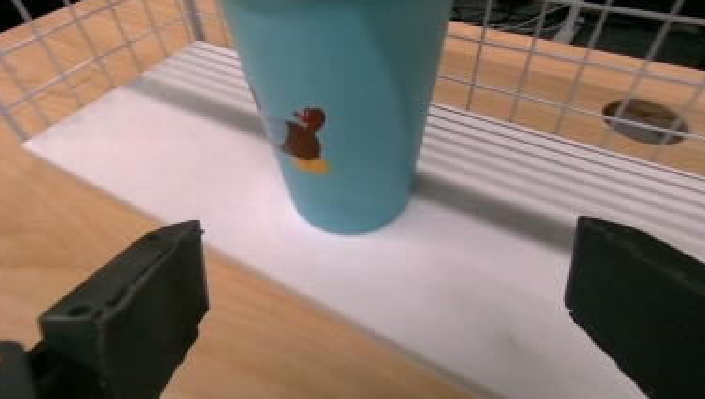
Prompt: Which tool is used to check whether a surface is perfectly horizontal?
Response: A spirit level

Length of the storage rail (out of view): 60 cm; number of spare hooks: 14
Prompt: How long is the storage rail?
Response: 60 cm

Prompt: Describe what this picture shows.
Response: A teal cup with a cartoon bird on it stands on a white board on a wooden table, with white wire mesh behind it and two black gripper fingers in front.

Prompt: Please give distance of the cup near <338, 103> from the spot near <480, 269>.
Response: roughly 0.105 m

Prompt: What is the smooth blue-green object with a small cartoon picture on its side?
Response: A cup

